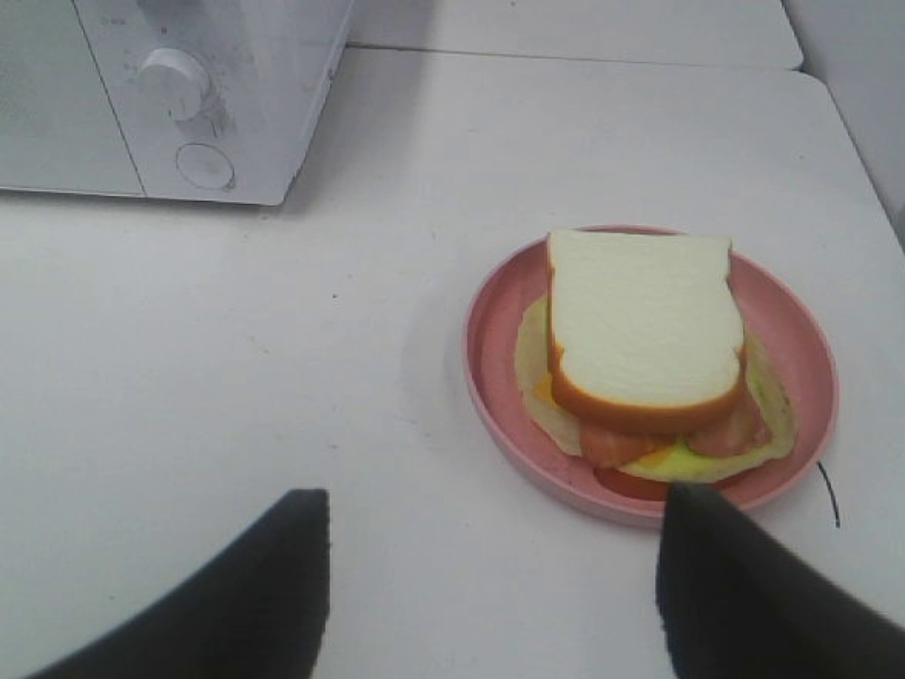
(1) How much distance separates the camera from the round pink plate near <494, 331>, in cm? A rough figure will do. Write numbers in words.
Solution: forty-five centimetres
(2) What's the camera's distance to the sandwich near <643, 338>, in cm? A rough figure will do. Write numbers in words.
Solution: forty centimetres
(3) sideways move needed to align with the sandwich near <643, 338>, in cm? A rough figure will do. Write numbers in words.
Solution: right by eight centimetres
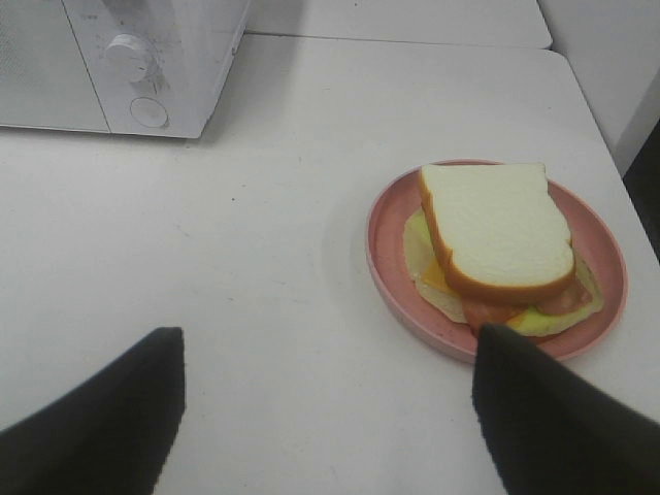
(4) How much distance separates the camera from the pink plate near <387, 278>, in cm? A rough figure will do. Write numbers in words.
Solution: forty-two centimetres
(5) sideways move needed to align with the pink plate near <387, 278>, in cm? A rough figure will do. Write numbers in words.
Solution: right by five centimetres
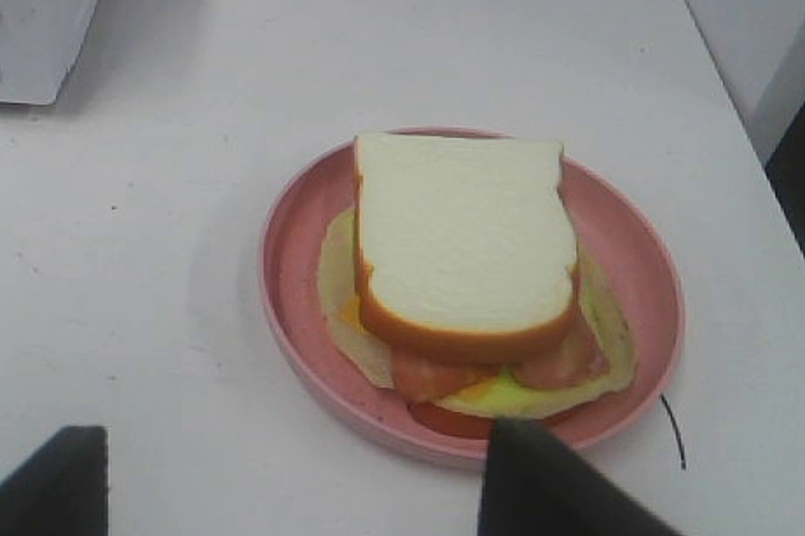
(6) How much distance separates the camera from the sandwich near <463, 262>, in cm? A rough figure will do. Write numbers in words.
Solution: forty centimetres
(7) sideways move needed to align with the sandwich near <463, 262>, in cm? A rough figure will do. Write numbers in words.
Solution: right by eight centimetres
